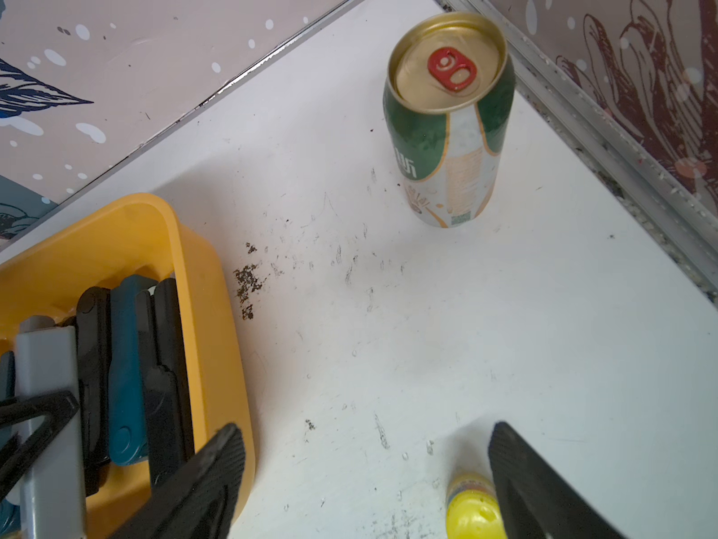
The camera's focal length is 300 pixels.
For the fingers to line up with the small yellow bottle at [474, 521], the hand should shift 6 centimetres to the right.
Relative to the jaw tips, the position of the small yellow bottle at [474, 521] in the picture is lower.
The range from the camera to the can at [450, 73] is 14 centimetres.
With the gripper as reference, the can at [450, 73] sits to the right.
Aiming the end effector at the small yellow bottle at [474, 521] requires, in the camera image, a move down.
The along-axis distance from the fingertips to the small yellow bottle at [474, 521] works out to 2 centimetres.
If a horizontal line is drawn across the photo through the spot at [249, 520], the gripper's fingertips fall above it.
